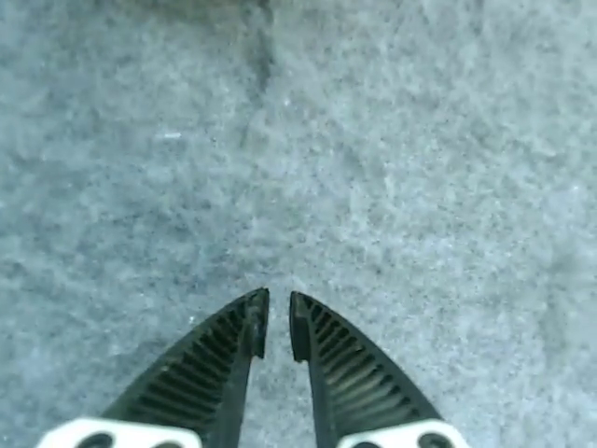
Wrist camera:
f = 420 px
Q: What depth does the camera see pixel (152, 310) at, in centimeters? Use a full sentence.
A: Pixel (152, 310) has a depth from the camera of 12.3 cm.
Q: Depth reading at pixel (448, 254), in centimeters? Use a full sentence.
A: Measured from the camera, pixel (448, 254) is 14.0 cm away.
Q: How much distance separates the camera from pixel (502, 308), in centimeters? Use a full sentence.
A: The depth of pixel (502, 308) is 14.1 cm.
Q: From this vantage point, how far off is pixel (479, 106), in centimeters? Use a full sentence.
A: The image puts pixel (479, 106) at a depth of 14.6 cm.
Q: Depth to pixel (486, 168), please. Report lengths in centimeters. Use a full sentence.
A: Pixel (486, 168) is at a depth of 14.4 cm.
